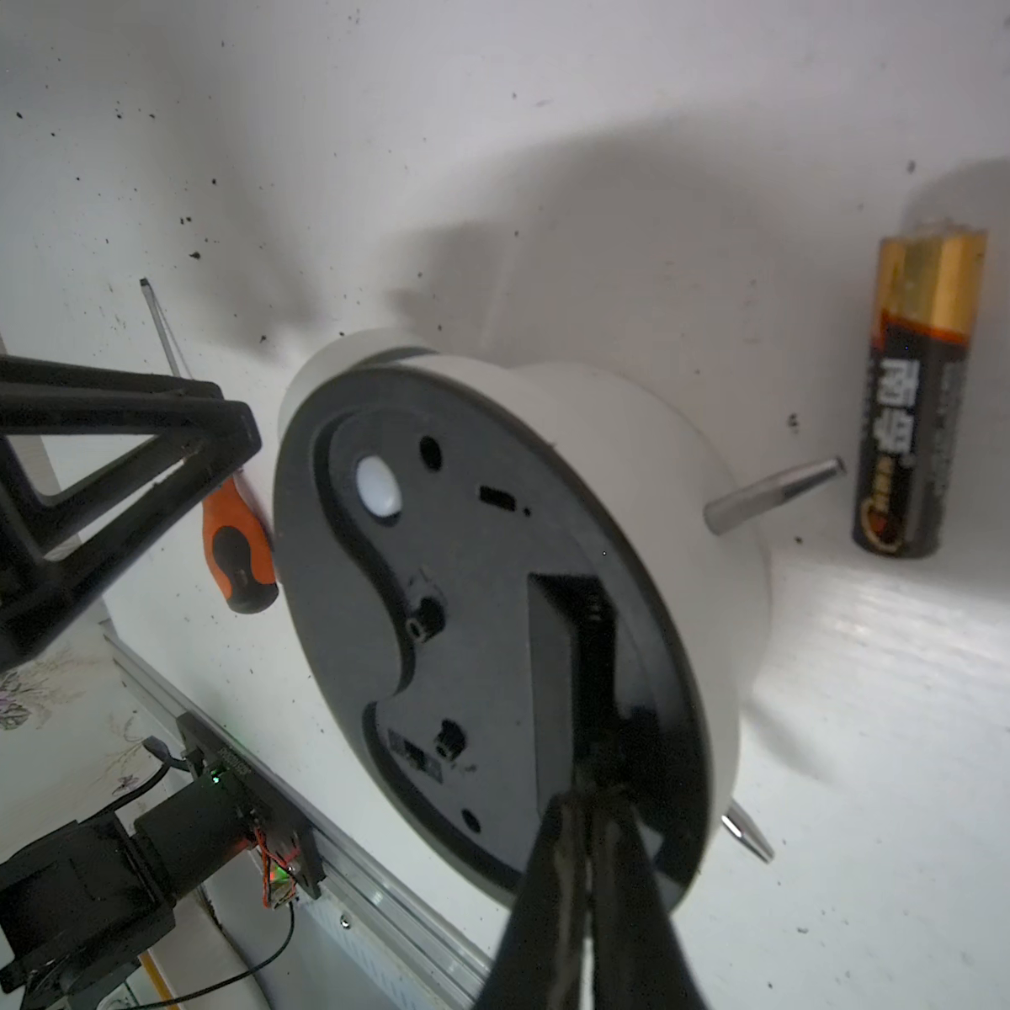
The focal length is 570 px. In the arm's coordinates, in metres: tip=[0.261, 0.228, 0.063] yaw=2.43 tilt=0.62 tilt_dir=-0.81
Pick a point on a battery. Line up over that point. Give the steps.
Battery: at (919, 395)
Spot straight below the gripper: (718, 639)
Offset right in the image ≈ 0.032 m
Offset up in the image ≈ 0.064 m
Image right, in the arm's axes = (cos(yaw), sin(yaw)) = (cos(2.43), sin(2.43)) = (-0.757, 0.653)
Image up, in the arm's axes = (-sin(yaw), cos(yaw)) = (-0.653, -0.757)
Move = offset right × image right + offset up × image up = 0.032 × (-0.757, 0.653) + 0.064 × (-0.653, -0.757) = (-0.066, -0.028) m
Goal = tip + move = (0.261, 0.228) + (-0.066, -0.028) = (0.195, 0.200) m
Distance to move = √((-0.066)² + (-0.028)²) = 0.072 m
Already lined up (within 0.02 m)? 0.072 ≥ 0.02, so no
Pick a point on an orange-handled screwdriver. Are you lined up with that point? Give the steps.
Orange-handled screwdriver: at (235, 550)
Spot straight below the gripper: (718, 639)
Offset right in the image ≈ -0.226 m
Offset up in the image ≈ -0.040 m, after correcting for the viewing angle (in raw pixels, the point is above the landing spot)
Image right, in the arm's axes = (cos(yaw), sin(yaw)) = (cos(2.43), sin(2.43)) = (-0.757, 0.653)
Image up, in the arm's axes = (-sin(yaw), cos(yaw)) = (-0.653, -0.757)
Move = offset right × image right + offset up × image up = -0.226 × (-0.757, 0.653) + (-0.040) × (-0.653, -0.757) = (0.197, -0.117) m
Goal = tip + move = (0.261, 0.228) + (0.197, -0.117) = (0.458, 0.111) m
Distance to move = √(0.197² + (-0.117)²) = 0.229 m
Lined up (within 0.02 m)? 0.229 ≥ 0.02, so no
